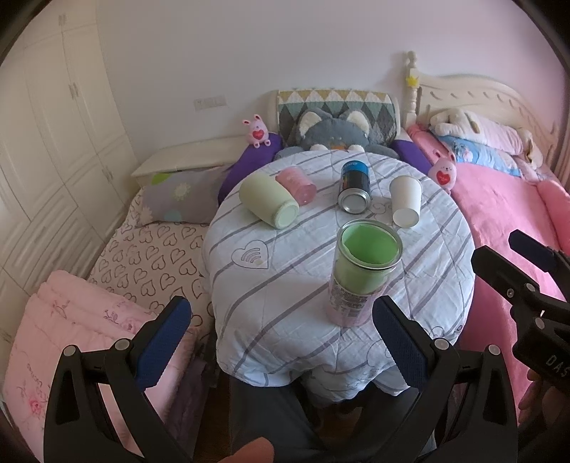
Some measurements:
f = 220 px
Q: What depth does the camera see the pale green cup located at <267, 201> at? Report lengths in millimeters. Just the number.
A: 382
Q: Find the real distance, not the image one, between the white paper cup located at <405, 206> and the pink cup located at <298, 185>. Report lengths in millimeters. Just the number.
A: 207
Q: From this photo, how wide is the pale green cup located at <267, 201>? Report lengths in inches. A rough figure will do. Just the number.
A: 3
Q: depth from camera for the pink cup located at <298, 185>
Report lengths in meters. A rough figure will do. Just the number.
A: 0.42
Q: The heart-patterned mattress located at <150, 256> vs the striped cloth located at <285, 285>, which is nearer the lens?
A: striped cloth
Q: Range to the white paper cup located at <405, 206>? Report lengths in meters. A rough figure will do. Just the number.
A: 0.34
